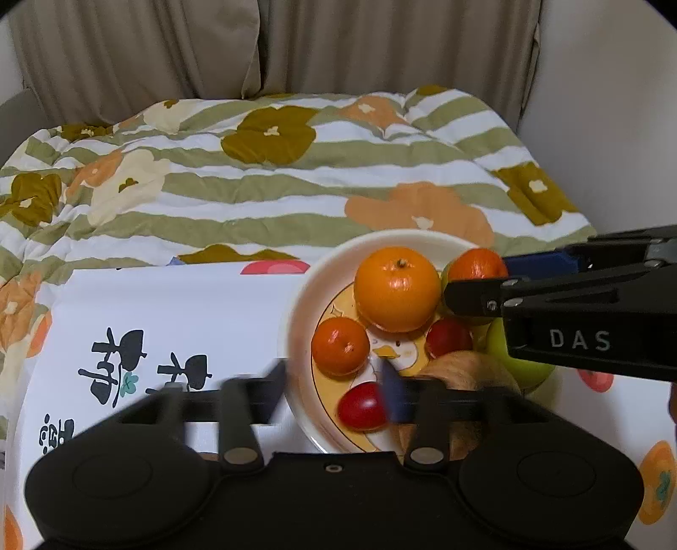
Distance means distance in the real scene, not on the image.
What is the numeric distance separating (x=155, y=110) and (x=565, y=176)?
1517 millimetres

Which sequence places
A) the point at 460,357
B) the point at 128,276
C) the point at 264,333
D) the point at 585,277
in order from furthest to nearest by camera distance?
the point at 128,276 > the point at 264,333 > the point at 460,357 > the point at 585,277

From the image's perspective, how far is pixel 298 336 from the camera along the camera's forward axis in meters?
0.207

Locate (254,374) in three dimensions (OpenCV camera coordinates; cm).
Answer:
(-5.6, 5.7, 21.5)

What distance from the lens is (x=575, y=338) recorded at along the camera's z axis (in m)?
0.069

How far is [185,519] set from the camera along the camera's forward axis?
4.0 centimetres

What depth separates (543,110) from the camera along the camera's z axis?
85.6 cm

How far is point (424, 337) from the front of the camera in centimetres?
22.7

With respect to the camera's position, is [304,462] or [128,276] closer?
[304,462]

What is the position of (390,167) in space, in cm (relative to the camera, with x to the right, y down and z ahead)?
(12.5, -27.8, 64.8)

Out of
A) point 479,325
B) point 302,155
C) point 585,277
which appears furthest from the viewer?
point 302,155

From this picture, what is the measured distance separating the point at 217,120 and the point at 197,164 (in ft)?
0.847

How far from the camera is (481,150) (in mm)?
764

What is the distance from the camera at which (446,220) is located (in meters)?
0.572

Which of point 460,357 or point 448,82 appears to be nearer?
point 460,357

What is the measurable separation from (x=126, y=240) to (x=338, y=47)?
95.8 cm

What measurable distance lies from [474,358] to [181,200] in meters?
0.665

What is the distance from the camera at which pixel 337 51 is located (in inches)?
35.30

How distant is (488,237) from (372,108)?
59.1cm

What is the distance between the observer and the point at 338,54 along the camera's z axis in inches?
35.76

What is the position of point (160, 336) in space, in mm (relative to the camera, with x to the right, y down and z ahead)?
(-141, 34, 230)

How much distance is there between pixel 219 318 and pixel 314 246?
31.8cm

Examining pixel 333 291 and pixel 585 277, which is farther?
pixel 333 291
